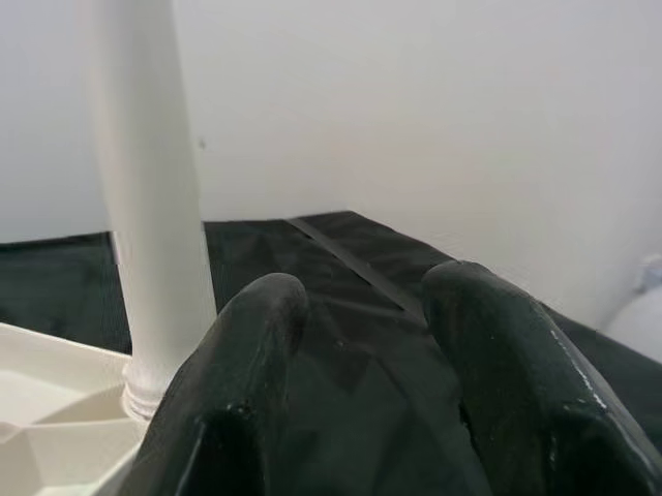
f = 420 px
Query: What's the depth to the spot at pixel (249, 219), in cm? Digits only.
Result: 53.9
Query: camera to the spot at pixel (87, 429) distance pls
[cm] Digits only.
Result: 17.6
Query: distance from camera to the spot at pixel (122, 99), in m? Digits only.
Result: 0.151
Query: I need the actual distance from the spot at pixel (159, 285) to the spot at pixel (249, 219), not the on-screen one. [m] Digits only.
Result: 0.374
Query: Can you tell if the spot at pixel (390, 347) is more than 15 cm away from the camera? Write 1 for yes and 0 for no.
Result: 1
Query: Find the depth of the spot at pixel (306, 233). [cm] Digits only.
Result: 52.2
